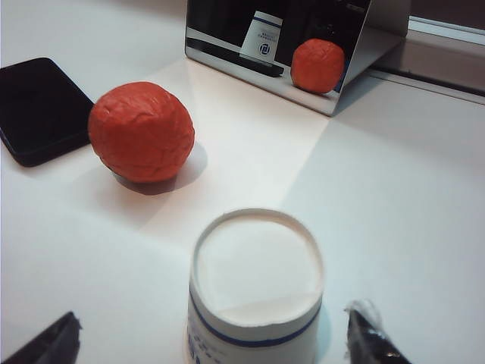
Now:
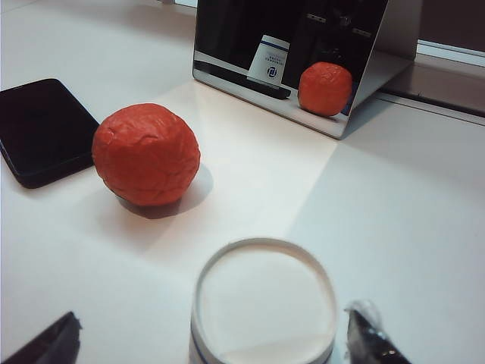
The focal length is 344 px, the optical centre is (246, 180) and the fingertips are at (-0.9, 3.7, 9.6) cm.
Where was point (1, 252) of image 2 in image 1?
[2, 229]
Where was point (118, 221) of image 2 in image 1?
[115, 197]
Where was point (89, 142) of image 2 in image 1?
[85, 120]
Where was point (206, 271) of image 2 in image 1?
[202, 239]
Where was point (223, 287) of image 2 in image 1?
[219, 254]
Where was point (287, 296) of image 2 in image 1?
[278, 261]
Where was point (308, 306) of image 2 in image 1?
[297, 269]
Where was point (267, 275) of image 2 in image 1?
[260, 242]
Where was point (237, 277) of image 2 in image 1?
[232, 244]
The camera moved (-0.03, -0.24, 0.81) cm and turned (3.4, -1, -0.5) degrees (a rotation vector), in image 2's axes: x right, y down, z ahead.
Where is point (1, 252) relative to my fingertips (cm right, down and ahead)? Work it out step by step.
In image 1: (2, 229)
Lens distortion: small
Corrected for the turn = (2, 229) rotated by (-3.4, 1, 0.5) degrees = (8, 247)
Disparity in x = 8 - 1 = 7 px, too small to triangulate
Depth ≈ 23.4 cm
Right of the camera = (x - centre x) × depth / focal length = (1 - 246) × 23.4 / 344 = -16.7 cm
Down from the camera = (y - centre y) × depth / focal length = (252 - 180) × 23.4 / 344 = 4.9 cm
From the fingertips = (right, down, depth) - fingertips = (-16.7, 4.9, 23.4) - (-0.9, 3.7, 9.6) = (-15.8, 1.2, 13.8) cm
Would closing now pinch that exact spot? no
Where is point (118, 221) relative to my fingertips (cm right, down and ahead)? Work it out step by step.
In image 1: (115, 197)
Lens distortion: small
Corrected for the turn = (115, 197) rotated by (-3.4, 1, 0.5) degrees = (121, 216)
Disparity in y = 216 - 221 = -5 px, too small to triangulate
Depth ≈ 25.6 cm
Right of the camera = (x - centre x) × depth / focal length = (118 - 246) × 25.6 / 344 = -9.5 cm
Down from the camera = (y - centre y) × depth / focal length = (221 - 180) × 25.6 / 344 = 3.1 cm
From the fingertips = (right, down, depth) - fingertips = (-9.5, 3.1, 25.6) - (-0.9, 3.7, 9.6) = (-8.6, -0.6, 16.0) cm
Would closing now pinch that exact spot? no
